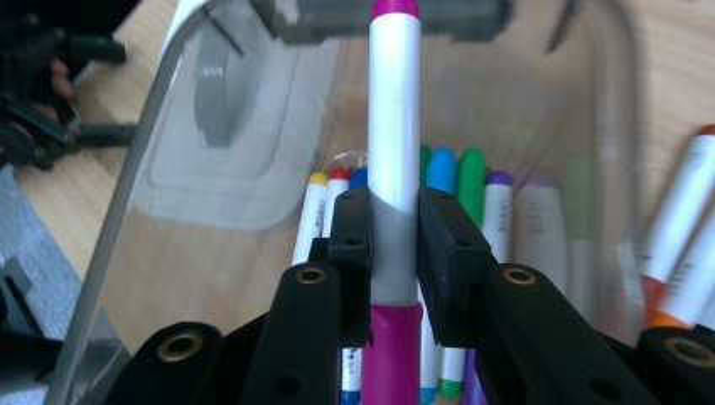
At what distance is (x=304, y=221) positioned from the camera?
0.24 meters

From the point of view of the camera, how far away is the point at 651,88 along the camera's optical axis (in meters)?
0.21

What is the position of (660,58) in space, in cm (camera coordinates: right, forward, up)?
(17.9, 21.5, 8.5)

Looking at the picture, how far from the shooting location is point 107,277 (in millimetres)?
130

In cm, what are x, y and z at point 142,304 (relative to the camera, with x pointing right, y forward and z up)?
(-9.3, 15.7, -4.4)

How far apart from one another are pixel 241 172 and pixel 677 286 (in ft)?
0.87

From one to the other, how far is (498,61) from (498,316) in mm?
223

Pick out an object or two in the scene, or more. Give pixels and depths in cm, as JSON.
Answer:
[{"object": "bin", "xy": [152, 169], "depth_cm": 14.7}, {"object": "marker", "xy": [393, 127], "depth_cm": 9.4}]

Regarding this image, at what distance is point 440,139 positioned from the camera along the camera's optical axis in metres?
0.24

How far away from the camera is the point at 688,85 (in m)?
0.21

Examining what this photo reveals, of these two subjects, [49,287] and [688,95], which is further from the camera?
[49,287]

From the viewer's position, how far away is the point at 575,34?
0.352 ft

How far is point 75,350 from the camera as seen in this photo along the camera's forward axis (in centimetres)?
12.6

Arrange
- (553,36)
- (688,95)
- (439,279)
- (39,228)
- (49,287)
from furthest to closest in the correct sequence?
(39,228)
(49,287)
(688,95)
(553,36)
(439,279)

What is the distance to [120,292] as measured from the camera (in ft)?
0.46

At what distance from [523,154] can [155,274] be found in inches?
8.40

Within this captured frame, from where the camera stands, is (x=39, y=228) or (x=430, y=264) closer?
(x=430, y=264)
